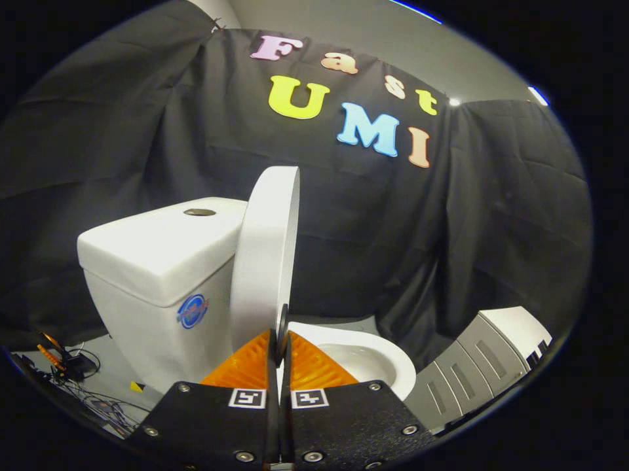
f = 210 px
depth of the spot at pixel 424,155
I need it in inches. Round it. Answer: 45 inches
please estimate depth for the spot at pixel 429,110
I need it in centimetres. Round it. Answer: 115 centimetres
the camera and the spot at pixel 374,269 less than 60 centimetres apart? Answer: no
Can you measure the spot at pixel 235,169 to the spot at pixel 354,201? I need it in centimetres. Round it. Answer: 61 centimetres
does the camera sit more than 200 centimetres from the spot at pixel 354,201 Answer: no
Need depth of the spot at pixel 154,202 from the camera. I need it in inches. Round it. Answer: 32 inches
